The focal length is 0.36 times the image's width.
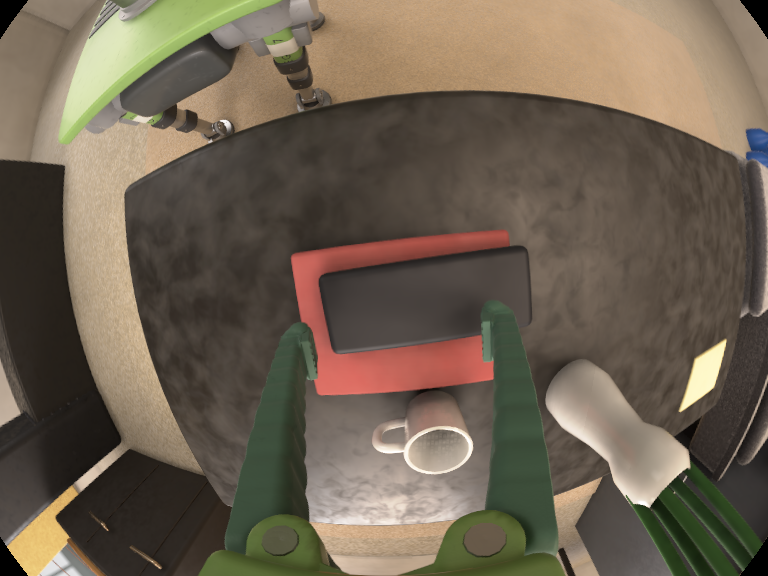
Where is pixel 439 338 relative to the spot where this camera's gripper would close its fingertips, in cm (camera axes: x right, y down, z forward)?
(4.0, 0.7, 1.7)

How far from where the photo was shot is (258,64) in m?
0.61

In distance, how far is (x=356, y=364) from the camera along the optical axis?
0.28 meters

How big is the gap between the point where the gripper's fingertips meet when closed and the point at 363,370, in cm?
7.6

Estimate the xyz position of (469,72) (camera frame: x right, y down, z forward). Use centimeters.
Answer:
(24.3, -61.4, 59.2)

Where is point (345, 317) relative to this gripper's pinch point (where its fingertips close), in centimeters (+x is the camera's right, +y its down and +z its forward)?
(-4.6, -1.3, 1.8)

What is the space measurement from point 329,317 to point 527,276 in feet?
0.62

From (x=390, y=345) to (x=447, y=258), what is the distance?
94 millimetres

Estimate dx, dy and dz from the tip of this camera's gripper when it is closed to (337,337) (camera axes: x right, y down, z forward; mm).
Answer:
(-55, 7, 22)

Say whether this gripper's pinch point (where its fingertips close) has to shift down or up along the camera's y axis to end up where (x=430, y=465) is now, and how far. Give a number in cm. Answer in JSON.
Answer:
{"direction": "down", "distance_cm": 15.3}

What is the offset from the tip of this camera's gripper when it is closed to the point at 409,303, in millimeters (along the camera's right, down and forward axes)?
(11, -26, 12)

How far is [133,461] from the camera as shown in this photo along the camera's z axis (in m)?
0.88

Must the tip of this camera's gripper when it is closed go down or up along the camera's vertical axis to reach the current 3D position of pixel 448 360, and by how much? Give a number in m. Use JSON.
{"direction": "down", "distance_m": 0.035}

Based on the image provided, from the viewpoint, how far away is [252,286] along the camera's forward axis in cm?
29.8

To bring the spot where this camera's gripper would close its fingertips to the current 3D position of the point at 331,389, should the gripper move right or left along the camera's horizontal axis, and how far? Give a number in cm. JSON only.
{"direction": "left", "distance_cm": 6.9}

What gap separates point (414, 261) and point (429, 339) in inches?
2.85

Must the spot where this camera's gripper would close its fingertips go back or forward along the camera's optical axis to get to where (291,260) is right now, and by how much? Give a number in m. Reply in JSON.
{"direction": "forward", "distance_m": 0.036}

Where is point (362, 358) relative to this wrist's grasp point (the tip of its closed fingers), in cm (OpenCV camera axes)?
(-3.3, 3.3, 4.7)

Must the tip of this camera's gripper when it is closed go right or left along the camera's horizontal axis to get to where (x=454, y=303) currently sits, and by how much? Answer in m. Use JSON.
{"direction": "right", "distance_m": 0.051}

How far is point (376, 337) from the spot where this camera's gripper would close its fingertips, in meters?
0.03
